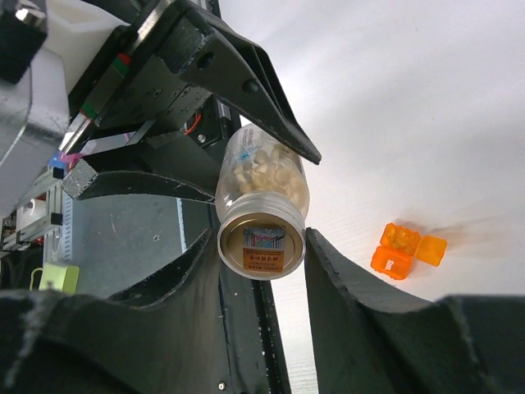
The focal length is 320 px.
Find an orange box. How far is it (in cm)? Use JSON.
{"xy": [394, 263], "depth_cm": 35.9}
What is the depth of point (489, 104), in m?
0.36
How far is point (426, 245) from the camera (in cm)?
33.8
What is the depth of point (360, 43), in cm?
46.4
